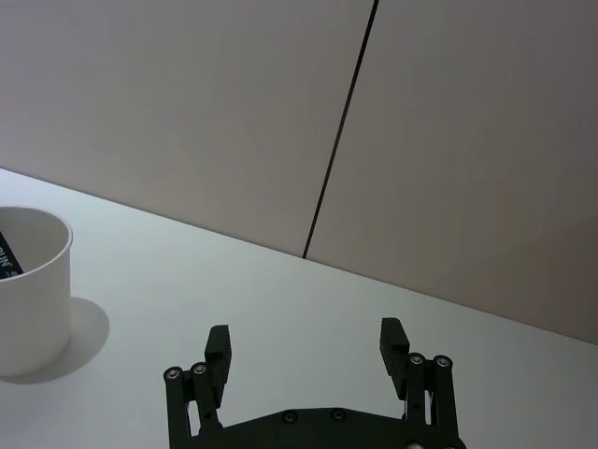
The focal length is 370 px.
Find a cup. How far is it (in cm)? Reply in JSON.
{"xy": [31, 289], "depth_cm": 24.3}
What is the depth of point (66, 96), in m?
0.436
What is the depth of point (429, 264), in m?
0.460
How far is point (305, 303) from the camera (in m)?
0.428
